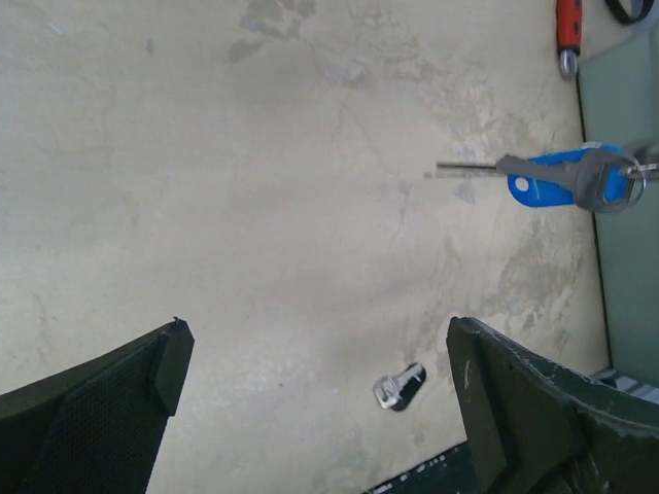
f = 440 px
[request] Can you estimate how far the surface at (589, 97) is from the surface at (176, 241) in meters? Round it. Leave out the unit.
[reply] 0.49
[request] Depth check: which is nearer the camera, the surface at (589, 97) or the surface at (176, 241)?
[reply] surface at (176, 241)
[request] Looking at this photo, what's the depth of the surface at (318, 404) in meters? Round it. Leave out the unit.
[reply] 0.36
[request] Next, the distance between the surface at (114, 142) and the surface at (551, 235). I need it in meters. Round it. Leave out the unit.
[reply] 0.45
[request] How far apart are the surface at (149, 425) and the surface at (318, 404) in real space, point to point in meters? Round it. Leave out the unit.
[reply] 0.26
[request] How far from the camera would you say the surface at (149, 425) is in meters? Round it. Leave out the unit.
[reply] 0.11
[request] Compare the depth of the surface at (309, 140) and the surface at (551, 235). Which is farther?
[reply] surface at (551, 235)
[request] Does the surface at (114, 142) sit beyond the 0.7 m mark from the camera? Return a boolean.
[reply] False
